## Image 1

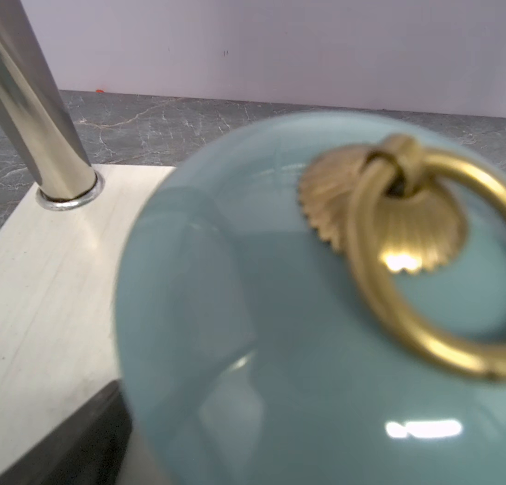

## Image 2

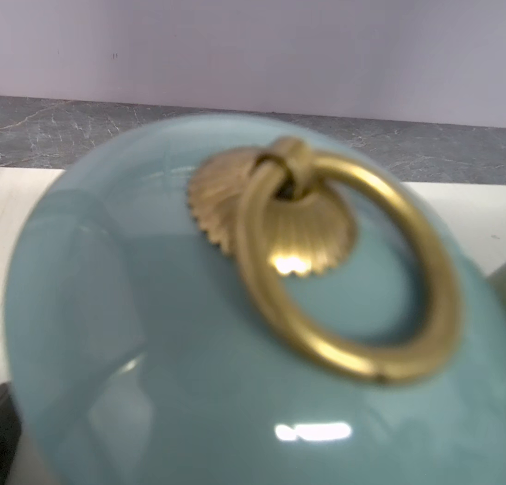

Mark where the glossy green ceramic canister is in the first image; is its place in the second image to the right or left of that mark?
left

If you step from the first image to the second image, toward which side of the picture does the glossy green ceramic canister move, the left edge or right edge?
left edge

